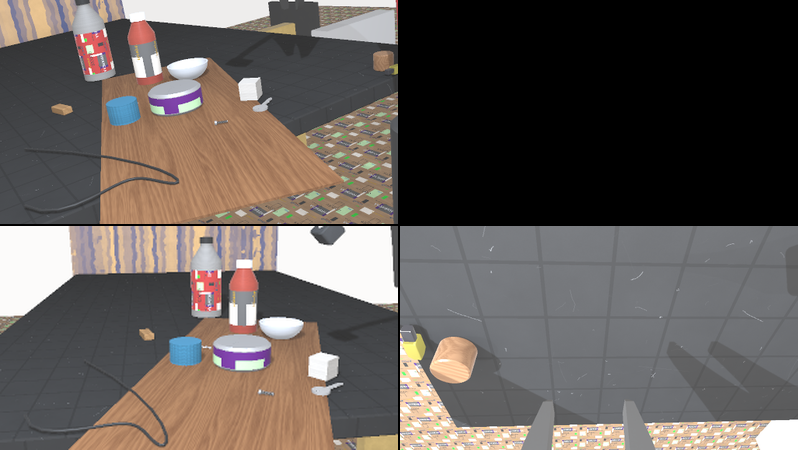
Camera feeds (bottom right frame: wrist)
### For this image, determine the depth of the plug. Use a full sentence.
The picture puts the plug at a depth of 0.244 metres.

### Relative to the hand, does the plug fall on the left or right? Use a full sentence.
Horizontally, the plug is offset from the gripper to the left.

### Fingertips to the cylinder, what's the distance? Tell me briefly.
The cylinder lies roughly 0.153 metres from the fingertips.

